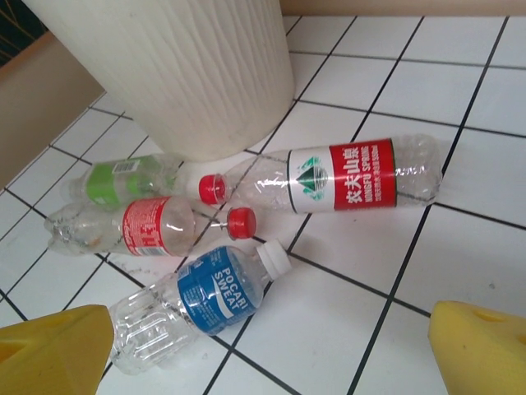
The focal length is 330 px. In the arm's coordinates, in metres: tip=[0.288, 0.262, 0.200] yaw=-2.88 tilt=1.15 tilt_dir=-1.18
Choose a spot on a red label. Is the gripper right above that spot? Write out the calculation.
Red label: pixel (364, 164)
Where the gripper would land: below the image
Error right in the image ≈ 0.050 m
Error up in the image ≈ 0.160 m
Image right, in the arm's axes = (cos(yaw), sin(yaw)) = (cos(-2.88), sin(-2.88)) = (-0.966, -0.259)
Image up, in the arm's axes = (-sin(yaw), cos(yaw)) = (0.259, -0.966)
Move = error right × image right + error up × image up = 0.050 × (-0.966, -0.259) + 0.160 × (0.259, -0.966) = (-0.007, -0.168) m
New position = tip + move = (0.288, 0.262) + (-0.007, -0.168) = (0.281, 0.094) m
Length of the move = √((-0.007)² + (-0.168)²) = 0.168 m
Lined up (within 0.02 m)? 0.168 ≥ 0.02, so no
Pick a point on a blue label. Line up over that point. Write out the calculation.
Blue label: pixel (216, 302)
Where the gripper would land: below the image
Error right in the image ≈ -0.080 m
Error up in the image ≈ 0.063 m
Image right, in the arm's axes = (cos(yaw), sin(yaw)) = (cos(-2.88), sin(-2.88)) = (-0.966, -0.259)
Image up, in the arm's axes = (-sin(yaw), cos(yaw)) = (0.259, -0.966)
Move = error right × image right + error up × image up = -0.080 × (-0.966, -0.259) + 0.063 × (0.259, -0.966) = (0.094, -0.040) m
New position = tip + move = (0.288, 0.262) + (0.094, -0.040) = (0.382, 0.222) m
Length of the move = √(0.094² + (-0.040)²) = 0.102 m
Already lined up (within 0.02 m)? 0.102 ≥ 0.02, so no
